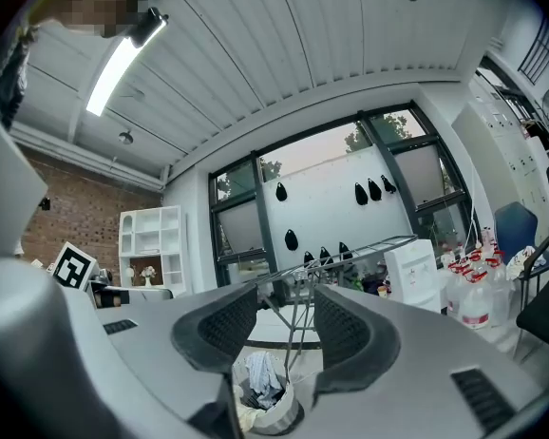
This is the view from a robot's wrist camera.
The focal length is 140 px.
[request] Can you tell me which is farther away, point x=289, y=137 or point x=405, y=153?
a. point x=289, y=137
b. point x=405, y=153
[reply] a. point x=289, y=137
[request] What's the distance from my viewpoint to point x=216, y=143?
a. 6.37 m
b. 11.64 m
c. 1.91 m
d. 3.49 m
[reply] c. 1.91 m
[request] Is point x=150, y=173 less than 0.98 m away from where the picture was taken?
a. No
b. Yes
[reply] a. No
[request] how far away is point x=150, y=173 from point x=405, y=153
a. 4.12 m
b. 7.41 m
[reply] a. 4.12 m
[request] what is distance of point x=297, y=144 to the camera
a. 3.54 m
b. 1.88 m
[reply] b. 1.88 m
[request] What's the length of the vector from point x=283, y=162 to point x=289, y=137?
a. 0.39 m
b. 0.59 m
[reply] a. 0.39 m
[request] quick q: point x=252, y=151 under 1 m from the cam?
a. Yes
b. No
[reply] b. No
